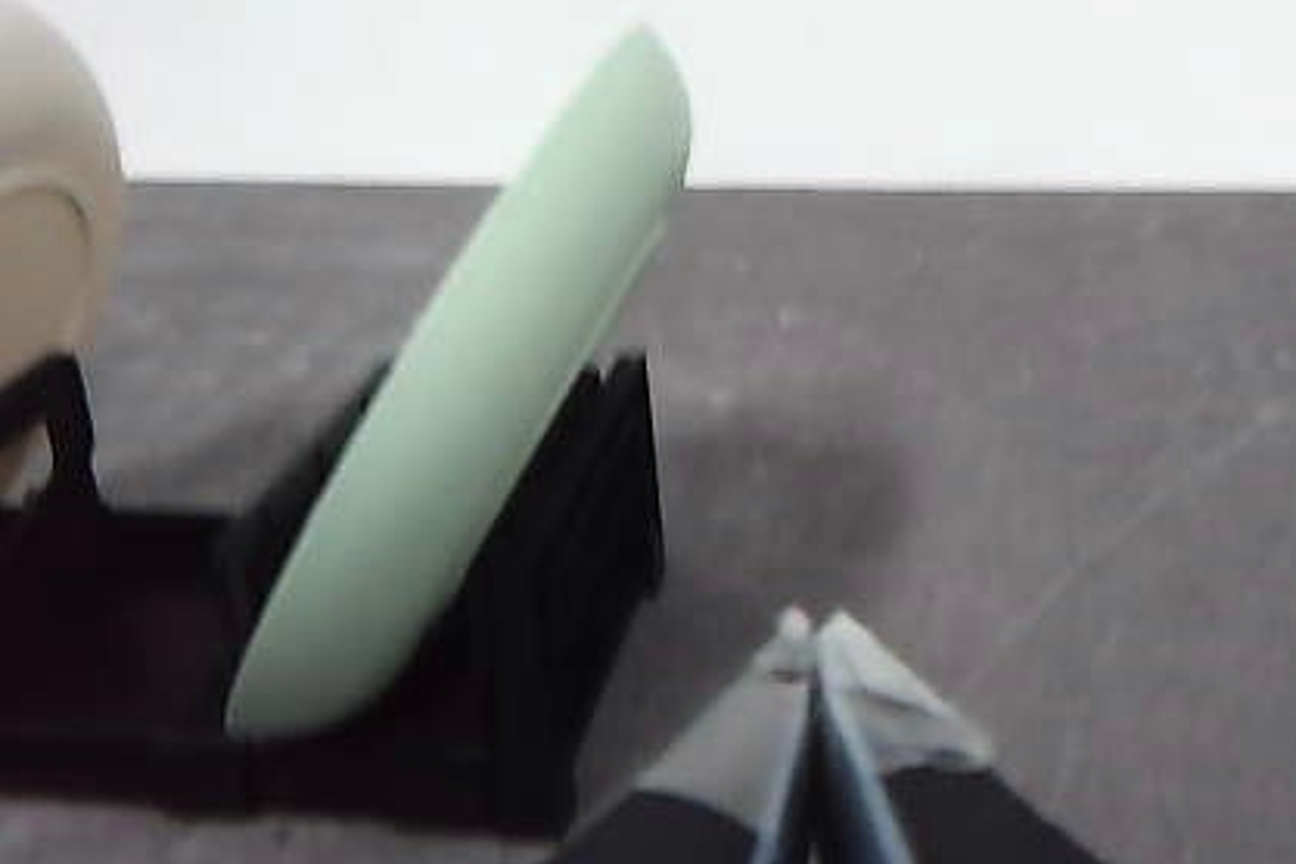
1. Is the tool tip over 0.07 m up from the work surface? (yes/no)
Yes
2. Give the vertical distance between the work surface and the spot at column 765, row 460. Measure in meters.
Measured up from the work surface, the spot at column 765, row 460 is at 0.000 m.
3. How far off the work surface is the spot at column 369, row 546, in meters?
Relative to the work surface, the height of the spot at column 369, row 546 is 0.105 m.
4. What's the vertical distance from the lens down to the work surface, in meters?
The camera is 0.244 m above the work surface.
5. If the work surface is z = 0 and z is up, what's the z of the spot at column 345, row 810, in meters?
Relative to the work surface, the height of the spot at column 345, row 810 is 0.000 m.
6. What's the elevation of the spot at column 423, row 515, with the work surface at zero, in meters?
The spot at column 423, row 515 is 0.108 m above the work surface.
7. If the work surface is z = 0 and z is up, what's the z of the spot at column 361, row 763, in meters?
Measured up from the work surface, the spot at column 361, row 763 is at 0.018 m.
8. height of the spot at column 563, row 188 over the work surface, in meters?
Relative to the work surface, the height of the spot at column 563, row 188 is 0.160 m.
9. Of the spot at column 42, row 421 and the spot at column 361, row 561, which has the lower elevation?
Of the spot at column 42, row 421 and the spot at column 361, row 561, the spot at column 42, row 421 is lower.
